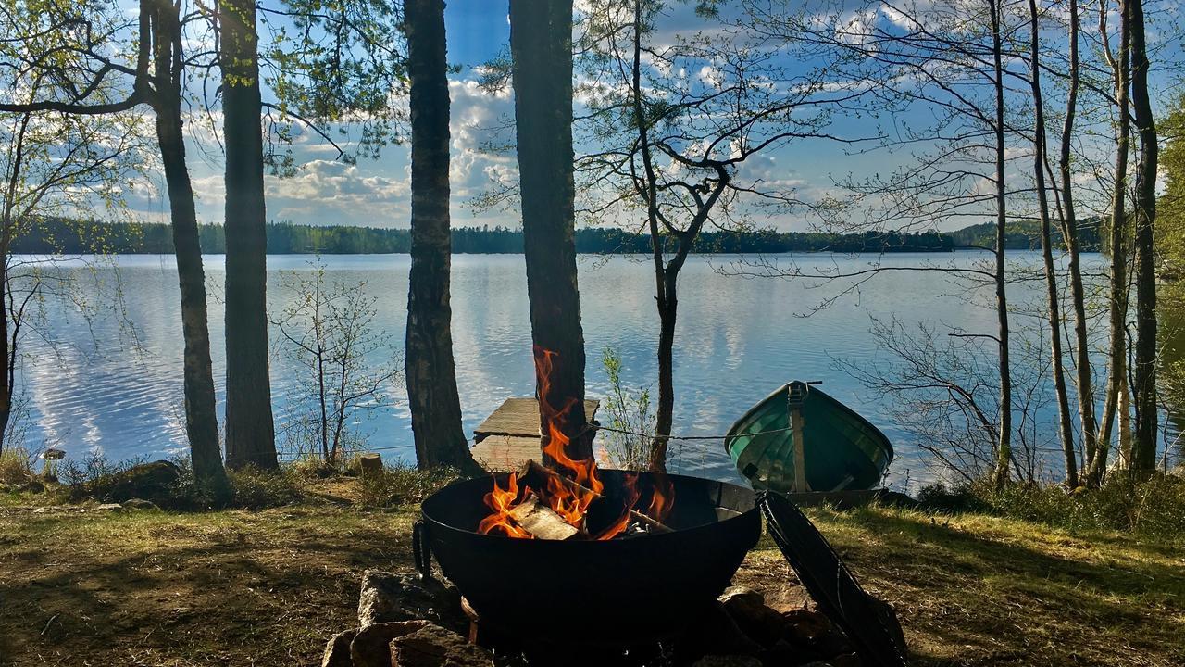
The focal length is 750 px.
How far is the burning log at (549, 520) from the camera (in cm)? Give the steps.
Edge pixels: (519, 503), (567, 539)
True size ≈ 24.3 cm
Size in pixels = √((567 - 519)² + (539 - 503)²) = 60 px
Depth = focal length × true size / size in pixels = 750 × 24.3 / 60 = 303.8 cm
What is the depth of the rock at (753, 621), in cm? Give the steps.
Edge pixels: (728, 593), (777, 642)
True size ≈ 29.5 cm
Size in pixels = √((777 - 728)² + (642 - 593)²) = 69 px
Depth = focal length × true size / size in pixels = 750 × 29.5 / 69 = 320.7 cm
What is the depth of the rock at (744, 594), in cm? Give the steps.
Edge pixels: (719, 597), (764, 597)
True size ≈ 19.9 cm
Size in pixels = 764 - 719 = 45 px
Depth = focal length × true size / size in pixels = 750 × 19.9 / 45 = 331.7 cm
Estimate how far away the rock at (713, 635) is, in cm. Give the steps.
Edge pixels: (674, 649), (761, 649)
True size ≈ 34.8 cm
Size in pixels = 761 - 674 = 87 px
Depth = focal length × true size / size in pixels = 750 × 34.8 / 87 = 300.0 cm
